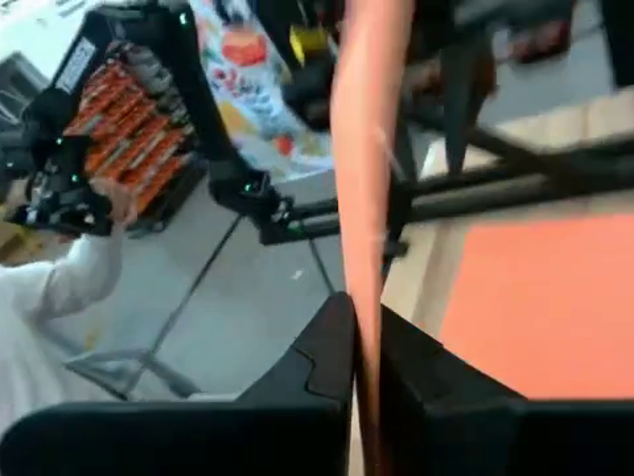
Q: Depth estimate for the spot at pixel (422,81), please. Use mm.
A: 273 millimetres
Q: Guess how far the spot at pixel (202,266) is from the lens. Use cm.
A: 266.9 centimetres
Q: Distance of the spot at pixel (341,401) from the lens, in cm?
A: 5.6 centimetres
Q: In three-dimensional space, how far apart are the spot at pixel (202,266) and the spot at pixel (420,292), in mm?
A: 2324 millimetres
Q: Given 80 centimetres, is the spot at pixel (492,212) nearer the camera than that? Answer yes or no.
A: yes
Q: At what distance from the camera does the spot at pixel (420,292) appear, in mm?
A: 502 millimetres
